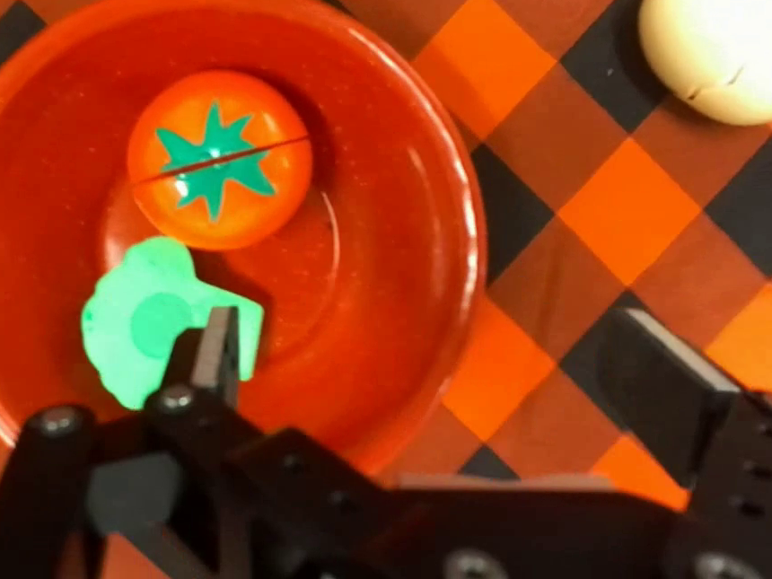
[request] Teleop here, how wide is the toy tomato so I can set the jaws? Use a full sentence.
[reply] The physical width of the toy tomato comes out to 5.7 cm.
[request] Camera distance of the toy tomato? Use a full sentence.
[reply] The z-distance from the camera to the toy tomato is 20.1 cm.
